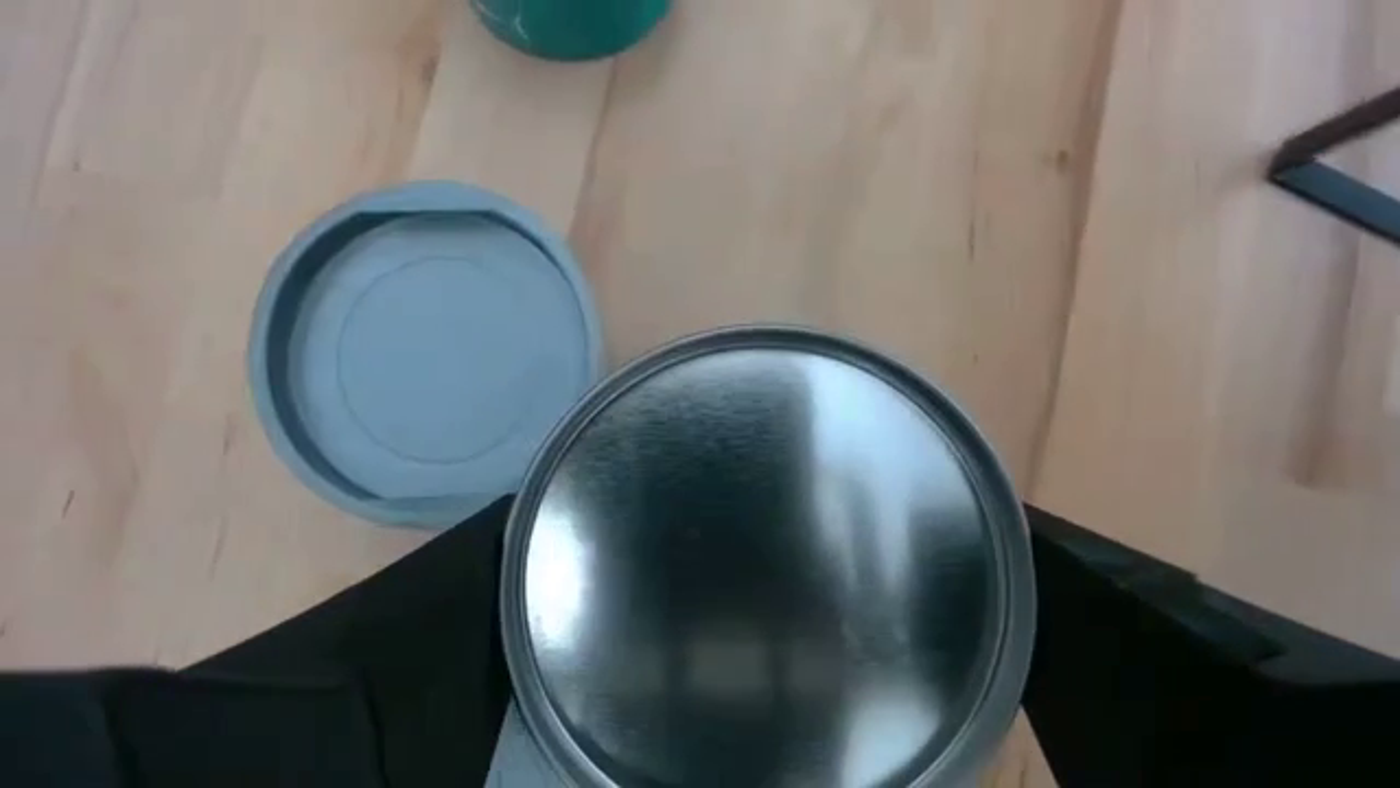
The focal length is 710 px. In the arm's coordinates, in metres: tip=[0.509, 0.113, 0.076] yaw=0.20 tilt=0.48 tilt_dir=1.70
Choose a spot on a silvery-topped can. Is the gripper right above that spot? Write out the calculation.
Silvery-topped can: at (764, 557)
Spot straight below the gripper: (763, 518)
Gap right in the image ≈ -0.002 m
Gap up in the image ≈ -0.005 m
Image right, in the arm's axes = (cos(yaw), sin(yaw)) = (cos(0.20), sin(0.20)) = (0.980, 0.199)
Image up, in the arm's axes = (-sin(yaw), cos(yaw)) = (-0.199, 0.980)
Move = gap right * image right + gap up * image up = -0.002 * (0.980, 0.199) + (-0.005) * (-0.199, 0.980) = (-0.001, -0.005) m
Target = tip + move = (0.509, 0.113) + (-0.001, -0.005) = (0.508, 0.108) m
Length of the move = sqrt((-0.001)^2 + (-0.005)^2) = 0.005 m
Lined up (within 0.02 m)? 0.005 < 0.02, so yes
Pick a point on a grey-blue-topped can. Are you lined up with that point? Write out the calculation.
Grey-blue-topped can: at (427, 349)
Spot straight below the gripper: (763, 518)
Gap right in the image ≈ -0.061 m
Gap up in the image ≈ 0.031 m
Image right, in the arm's axes = (cos(yaw), sin(yaw)) = (cos(0.20), sin(0.20)) = (0.980, 0.199)
Image up, in the arm's axes = (-sin(yaw), cos(yaw)) = (-0.199, 0.980)
Move = gap right * image right + gap up * image up = -0.061 * (0.980, 0.199) + 0.031 * (-0.199, 0.980) = (-0.066, 0.018) m
Target = tip + move = (0.509, 0.113) + (-0.066, 0.018) = (0.443, 0.131) m
Length of the move = sqrt((-0.066)^2 + 0.018^2) = 0.068 m
Lined up (within 0.02 m)? 0.068 >= 0.02, so no
